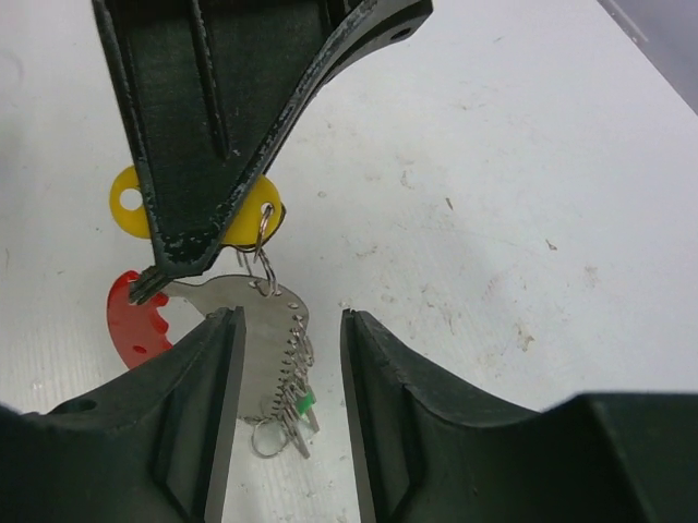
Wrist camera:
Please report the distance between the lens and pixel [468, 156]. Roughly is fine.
445 millimeters
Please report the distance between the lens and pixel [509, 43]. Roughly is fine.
552 millimeters
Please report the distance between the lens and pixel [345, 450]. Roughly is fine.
290 millimeters
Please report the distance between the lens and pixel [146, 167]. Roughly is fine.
120 millimeters
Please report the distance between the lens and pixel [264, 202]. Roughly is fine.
136 millimeters
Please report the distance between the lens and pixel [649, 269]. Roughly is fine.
431 millimeters
